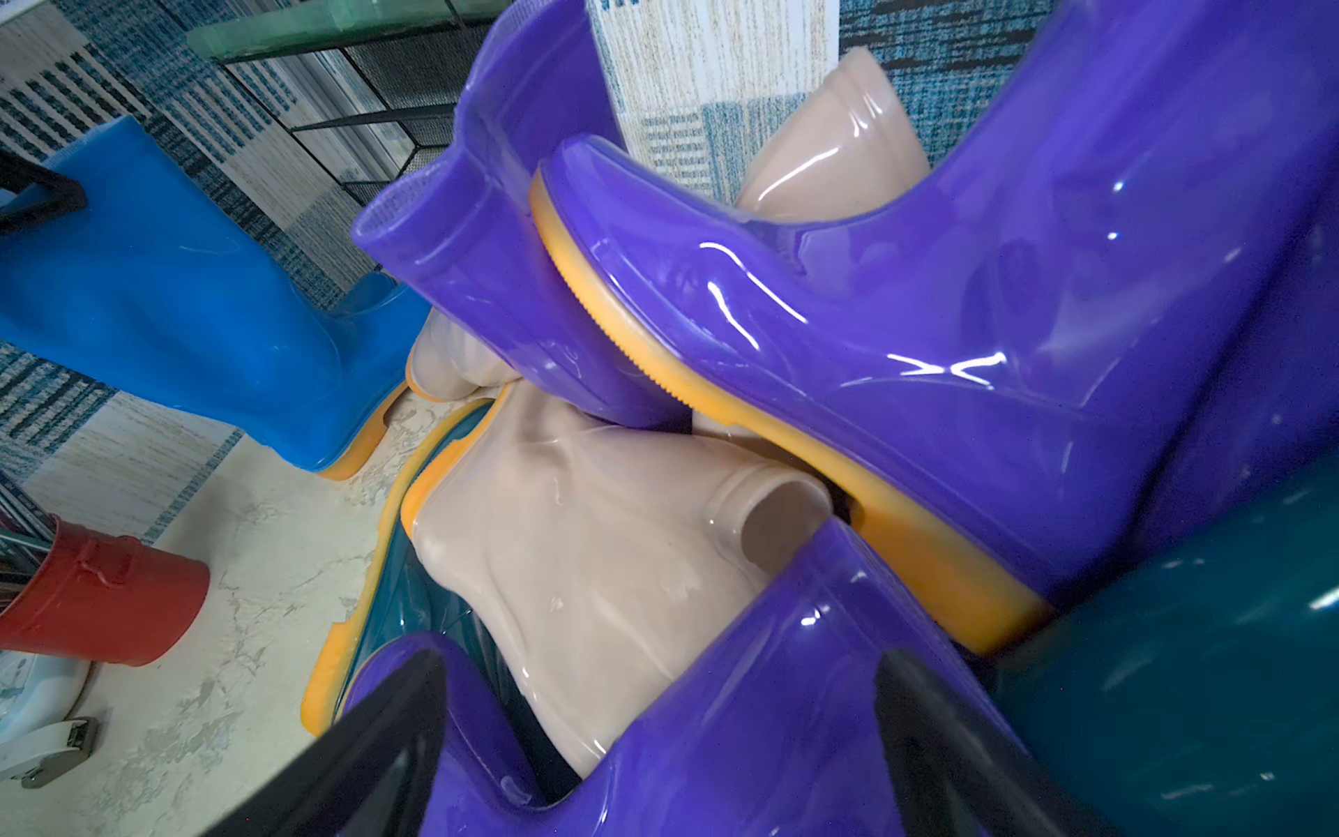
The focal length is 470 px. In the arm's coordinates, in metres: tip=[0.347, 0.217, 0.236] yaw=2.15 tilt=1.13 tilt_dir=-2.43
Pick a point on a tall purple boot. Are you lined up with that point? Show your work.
Tall purple boot: at (750, 754)
Going straight down, the gripper lands at: (725, 725)
Offset right in the picture: about 0.007 m
Offset up in the picture: about -0.007 m
Picture right, in the arm's axes = (cos(yaw), sin(yaw)) = (cos(2.15), sin(2.15)) = (-0.547, 0.837)
Picture up, in the arm's axes = (-sin(yaw), cos(yaw)) = (-0.837, -0.547)
Move = offset right * picture right + offset up * picture up = 0.007 * (-0.547, 0.837) + (-0.007) * (-0.837, -0.547) = (0.002, 0.010) m
New position = tip + move = (0.347, 0.217) + (0.002, 0.010) = (0.349, 0.227) m
Length of the move = sqrt(0.002^2 + 0.010^2) = 0.010 m
Lined up (within 0.02 m)? 0.010 < 0.02, so yes
